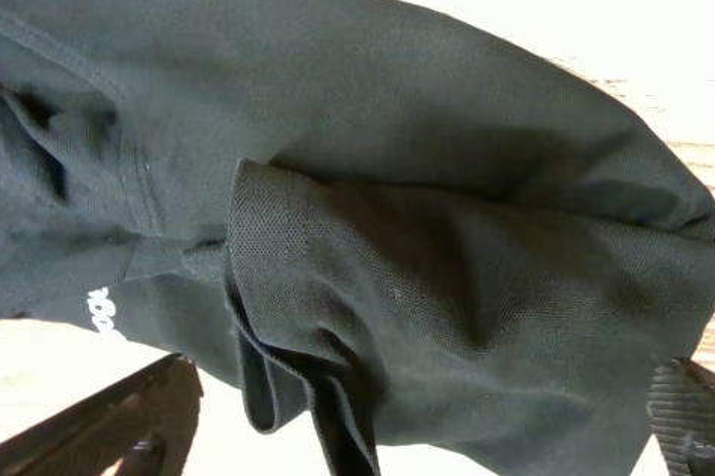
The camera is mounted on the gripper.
vertical offset of the black garment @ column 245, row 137 from the tool axis in the tool frame in meters? -> up by 0.018
How far must you still advance to be level with the black garment in meters? Leave out the unit. -> 0.103
Which way should the end effector shift to line up with the black garment, left or right? -> left
